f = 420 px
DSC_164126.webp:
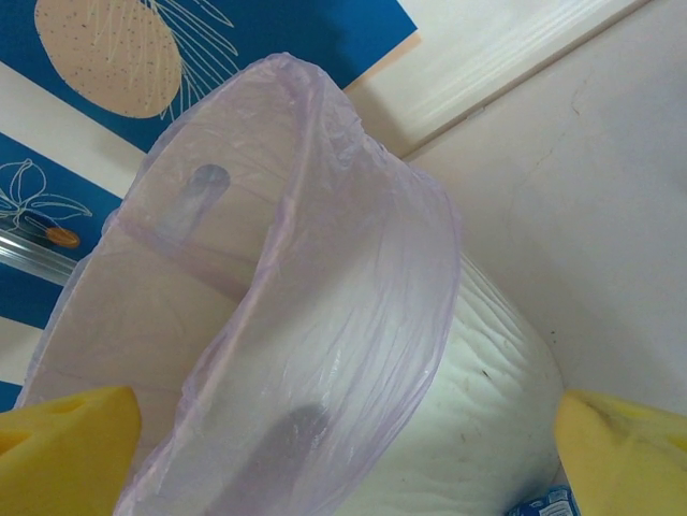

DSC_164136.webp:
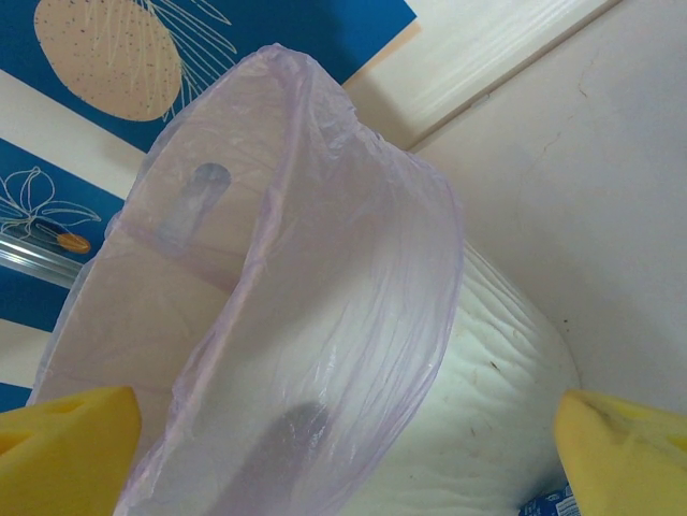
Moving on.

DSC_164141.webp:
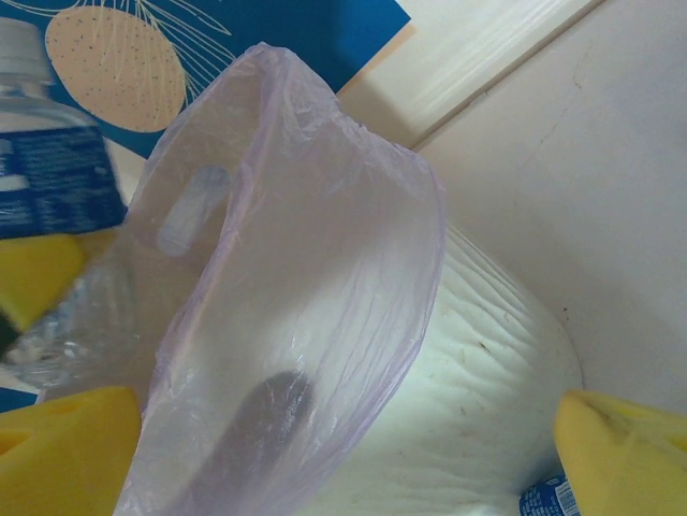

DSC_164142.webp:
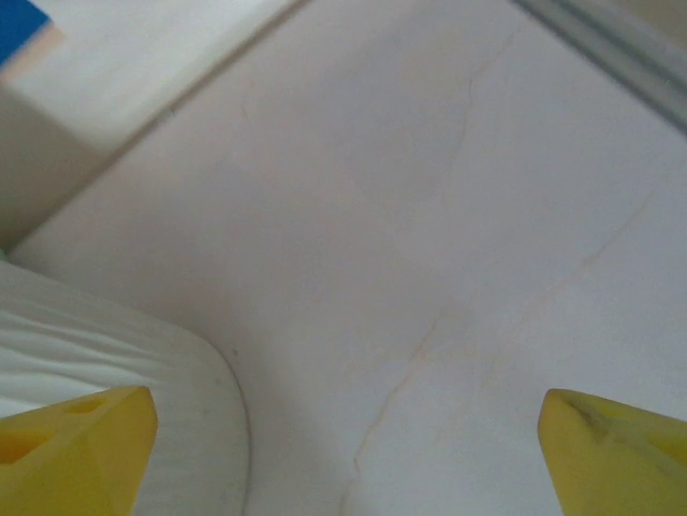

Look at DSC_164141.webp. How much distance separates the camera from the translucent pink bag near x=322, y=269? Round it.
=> 14 cm.
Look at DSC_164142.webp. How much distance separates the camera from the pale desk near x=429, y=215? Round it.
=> 30 cm.
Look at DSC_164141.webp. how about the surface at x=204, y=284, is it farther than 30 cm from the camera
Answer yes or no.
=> No.
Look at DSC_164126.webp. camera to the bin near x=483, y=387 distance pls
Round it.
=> 22 cm.
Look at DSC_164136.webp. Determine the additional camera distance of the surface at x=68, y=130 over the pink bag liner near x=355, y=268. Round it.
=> 47 cm.
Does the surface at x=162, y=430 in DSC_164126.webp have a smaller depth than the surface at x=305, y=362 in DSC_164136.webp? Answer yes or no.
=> No.
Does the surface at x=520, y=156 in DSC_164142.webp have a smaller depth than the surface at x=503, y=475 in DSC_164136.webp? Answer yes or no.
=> No.
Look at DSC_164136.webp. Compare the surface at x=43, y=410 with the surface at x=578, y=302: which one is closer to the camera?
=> The surface at x=43, y=410.
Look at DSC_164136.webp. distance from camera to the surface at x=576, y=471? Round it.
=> 9 cm.
